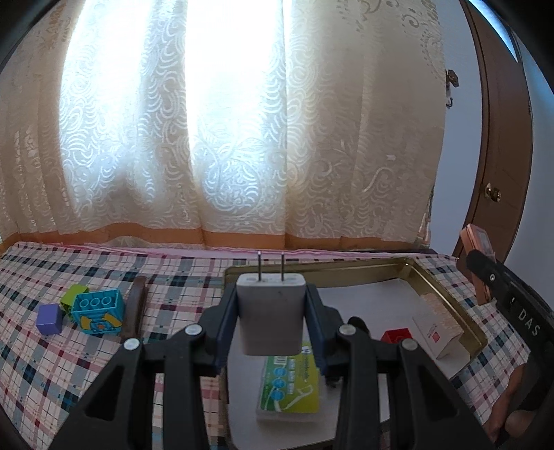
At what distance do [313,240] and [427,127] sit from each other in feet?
1.043

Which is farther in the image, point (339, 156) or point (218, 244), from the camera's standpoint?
point (218, 244)

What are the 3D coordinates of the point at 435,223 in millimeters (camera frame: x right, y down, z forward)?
(459, -37, 461)

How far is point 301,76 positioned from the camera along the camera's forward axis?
0.249m

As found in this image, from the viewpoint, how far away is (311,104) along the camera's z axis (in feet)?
0.881

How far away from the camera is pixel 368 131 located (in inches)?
11.02

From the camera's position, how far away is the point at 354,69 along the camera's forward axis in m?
0.228

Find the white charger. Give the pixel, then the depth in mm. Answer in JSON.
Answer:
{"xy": [271, 313], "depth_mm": 109}

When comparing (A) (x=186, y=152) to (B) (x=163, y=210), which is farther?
(B) (x=163, y=210)

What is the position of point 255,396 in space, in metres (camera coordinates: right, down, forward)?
(-0.013, 0.137, 0.144)

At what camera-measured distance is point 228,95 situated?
0.237 m

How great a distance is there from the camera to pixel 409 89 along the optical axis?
0.235 metres

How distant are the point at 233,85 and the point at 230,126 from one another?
0.200ft

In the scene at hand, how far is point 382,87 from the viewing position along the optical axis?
0.784 ft

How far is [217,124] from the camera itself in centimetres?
25.9

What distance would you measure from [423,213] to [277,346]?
1.445 ft

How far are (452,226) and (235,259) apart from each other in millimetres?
656

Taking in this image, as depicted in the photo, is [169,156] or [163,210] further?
[163,210]
